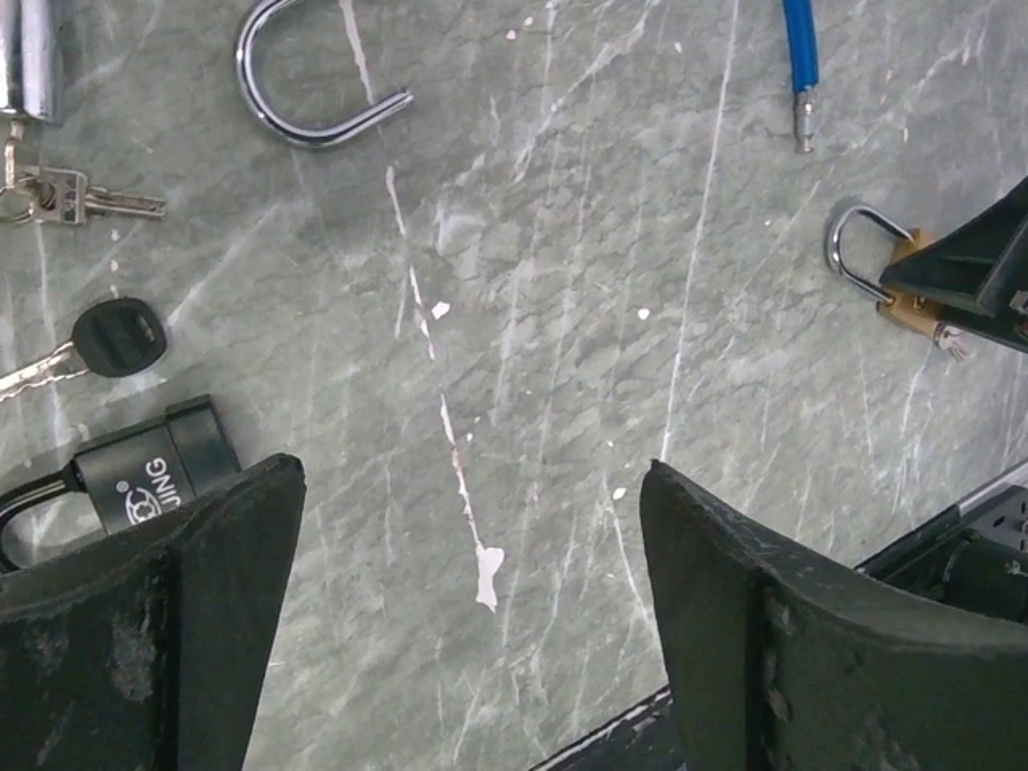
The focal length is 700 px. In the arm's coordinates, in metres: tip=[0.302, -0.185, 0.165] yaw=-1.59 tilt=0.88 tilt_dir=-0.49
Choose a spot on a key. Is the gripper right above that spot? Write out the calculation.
Key: pixel (68, 199)
Where the gripper would land: (304, 388)
Error right in the picture ≈ -0.078 m
Error up in the picture ≈ 0.070 m
Picture right, in the arm's axes = (cos(yaw), sin(yaw)) = (cos(-1.59), sin(-1.59)) = (-0.019, -1.000)
Picture up, in the arm's axes = (-sin(yaw), cos(yaw)) = (1.000, -0.019)
Move = error right · picture right + error up · picture up = -0.078 · (-0.019, -1.000) + 0.070 · (1.000, -0.019) = (0.071, 0.077) m
Goal = tip + move = (0.302, -0.185) + (0.071, 0.077) = (0.373, -0.108) m
Length of the move = √(0.071² + 0.077²) = 0.105 m
Lined up (within 0.02 m)? 0.105 ≥ 0.02, so no
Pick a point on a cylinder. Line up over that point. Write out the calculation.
Cylinder: pixel (26, 97)
Where the gripper would land: (304, 388)
Error right in the picture ≈ -0.087 m
Error up in the picture ≈ 0.096 m
Picture right, in the arm's axes = (cos(yaw), sin(yaw)) = (cos(-1.59), sin(-1.59)) = (-0.019, -1.000)
Picture up, in the arm's axes = (-sin(yaw), cos(yaw)) = (1.000, -0.019)
Move = error right · picture right + error up · picture up = -0.087 · (-0.019, -1.000) + 0.096 · (1.000, -0.019) = (0.098, 0.085) m
Goal = tip + move = (0.302, -0.185) + (0.098, 0.085) = (0.400, -0.100) m
Length of the move = √(0.098² + 0.085²) = 0.130 m
Lined up to begin with (within 0.02 m)? 0.130 ≥ 0.02, so no
